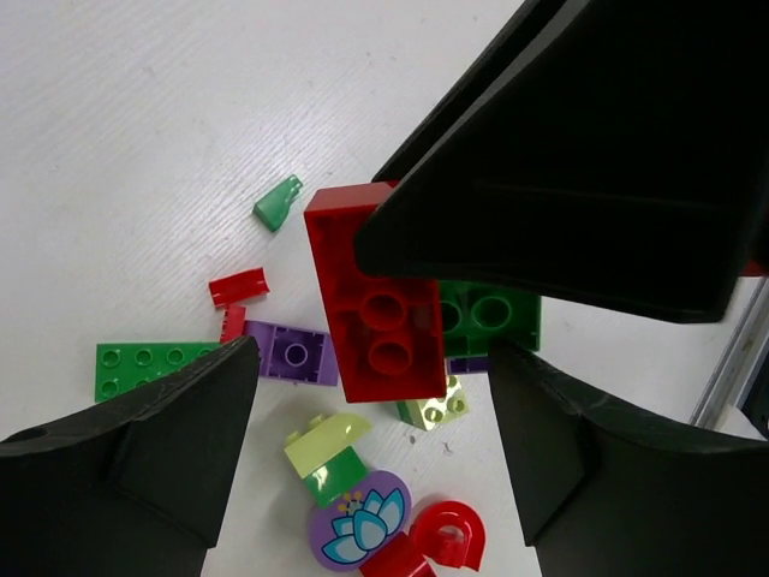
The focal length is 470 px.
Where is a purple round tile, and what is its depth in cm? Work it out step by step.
Position in the image: (358, 523)
Edges: (315, 554), (408, 490)
Apparent size = sqrt((408 - 315)^2 + (554 - 490)^2) = 113 px
Real size ≈ 6.2 cm
Depth = focal length * real size / apparent size = 470 * 6.2 / 113 = 25.8 cm
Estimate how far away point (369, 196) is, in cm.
12.1
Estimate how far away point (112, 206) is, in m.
0.266
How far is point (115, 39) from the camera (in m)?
0.274
